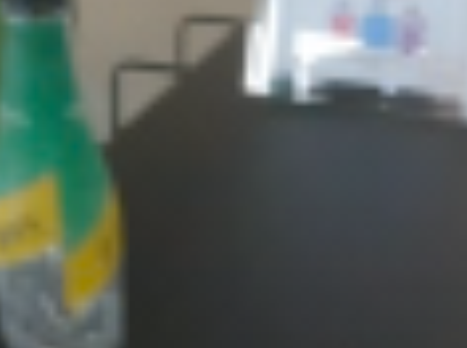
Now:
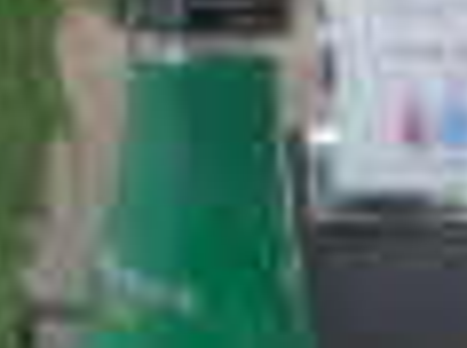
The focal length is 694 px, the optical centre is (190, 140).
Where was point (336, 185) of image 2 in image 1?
[268, 68]
